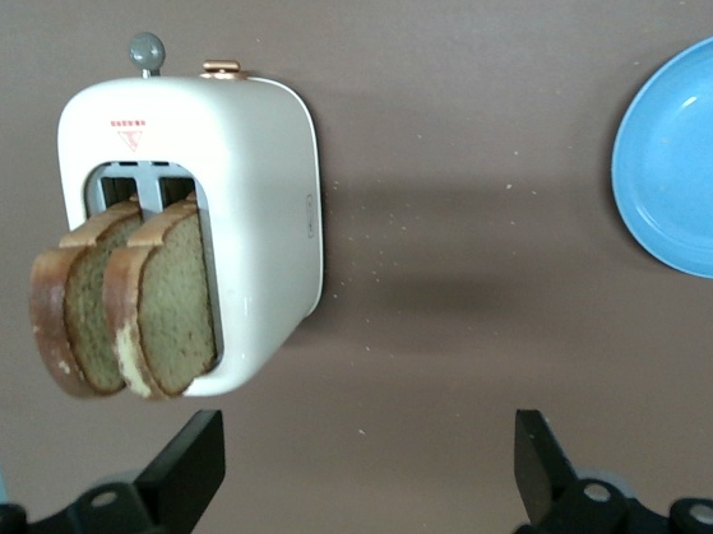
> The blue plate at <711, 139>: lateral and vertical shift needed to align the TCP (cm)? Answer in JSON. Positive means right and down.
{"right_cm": 26.0, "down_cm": -11.8}
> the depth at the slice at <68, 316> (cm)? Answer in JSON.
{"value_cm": 26.2}
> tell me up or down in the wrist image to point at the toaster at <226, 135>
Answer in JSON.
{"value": "up"}
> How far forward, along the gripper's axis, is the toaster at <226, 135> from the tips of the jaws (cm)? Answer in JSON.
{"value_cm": 14.7}
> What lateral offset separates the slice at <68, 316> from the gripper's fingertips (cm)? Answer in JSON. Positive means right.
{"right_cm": -16.8}
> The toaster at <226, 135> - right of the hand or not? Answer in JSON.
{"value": false}
